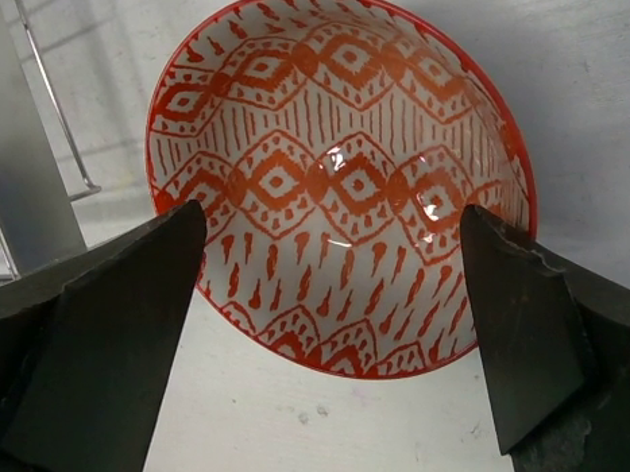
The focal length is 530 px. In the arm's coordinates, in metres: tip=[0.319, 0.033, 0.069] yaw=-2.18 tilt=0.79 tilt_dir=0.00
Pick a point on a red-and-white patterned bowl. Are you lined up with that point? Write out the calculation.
Red-and-white patterned bowl: pixel (333, 131)
Going straight down, the gripper lands at: (400, 177)
Gap right in the picture ~ -0.024 m
Gap up in the picture ~ 0.015 m
Picture right, in the arm's axes = (cos(yaw), sin(yaw)) = (cos(-2.18), sin(-2.18)) = (-0.572, -0.820)
Picture up, in the arm's axes = (-sin(yaw), cos(yaw)) = (0.820, -0.572)
Move = gap right * picture right + gap up * picture up = -0.024 * (-0.572, -0.820) + 0.015 * (0.820, -0.572) = (0.026, 0.011) m
New position = tip + move = (0.319, 0.033) + (0.026, 0.011) = (0.345, 0.044) m
Length of the move = sqrt(0.026**2 + 0.011**2) = 0.028 m
Lined up (within 0.02 m)? 0.028 >= 0.02, so no
